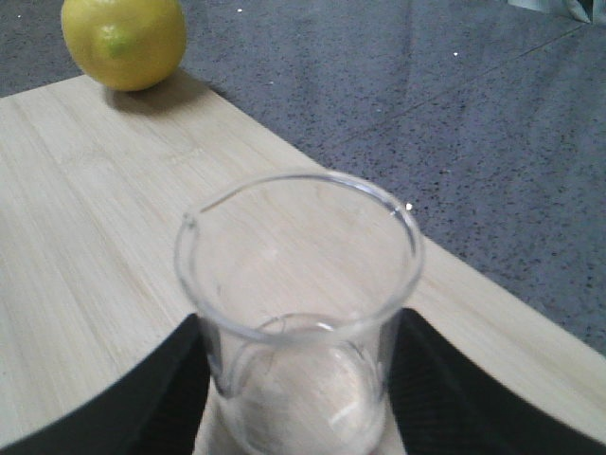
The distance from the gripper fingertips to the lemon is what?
roughly 19.3 cm
